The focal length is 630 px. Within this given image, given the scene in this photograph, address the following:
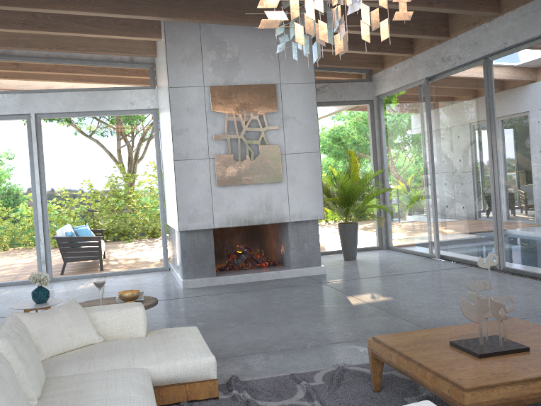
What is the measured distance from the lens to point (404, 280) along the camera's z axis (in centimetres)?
783

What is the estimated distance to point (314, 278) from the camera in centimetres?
854

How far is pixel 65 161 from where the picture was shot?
32.9ft

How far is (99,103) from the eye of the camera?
33.1 feet

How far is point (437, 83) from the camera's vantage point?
932 cm

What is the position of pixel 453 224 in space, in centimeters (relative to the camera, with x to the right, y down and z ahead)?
(266, 32, 919)

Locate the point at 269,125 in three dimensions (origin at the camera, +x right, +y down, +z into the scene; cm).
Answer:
(-2, -107, 861)

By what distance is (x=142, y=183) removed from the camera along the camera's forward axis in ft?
33.9

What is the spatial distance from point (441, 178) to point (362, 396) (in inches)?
242

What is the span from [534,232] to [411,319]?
2.54 metres

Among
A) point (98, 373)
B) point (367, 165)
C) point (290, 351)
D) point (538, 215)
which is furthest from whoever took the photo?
point (367, 165)

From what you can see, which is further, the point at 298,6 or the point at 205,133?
the point at 205,133

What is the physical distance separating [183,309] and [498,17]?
5026 mm

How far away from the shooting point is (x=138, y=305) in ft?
14.9

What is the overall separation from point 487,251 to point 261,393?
210 inches

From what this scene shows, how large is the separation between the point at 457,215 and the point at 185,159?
3.95m

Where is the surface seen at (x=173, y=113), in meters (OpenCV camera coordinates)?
(-1.28, -1.18, 8.30)

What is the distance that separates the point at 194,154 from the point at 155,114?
2283mm

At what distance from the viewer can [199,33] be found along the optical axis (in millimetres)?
8365

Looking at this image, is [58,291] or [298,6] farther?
[58,291]

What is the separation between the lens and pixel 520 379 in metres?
2.91

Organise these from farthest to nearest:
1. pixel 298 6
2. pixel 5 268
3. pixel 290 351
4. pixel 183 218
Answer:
1. pixel 5 268
2. pixel 183 218
3. pixel 290 351
4. pixel 298 6

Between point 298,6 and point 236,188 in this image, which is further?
point 236,188
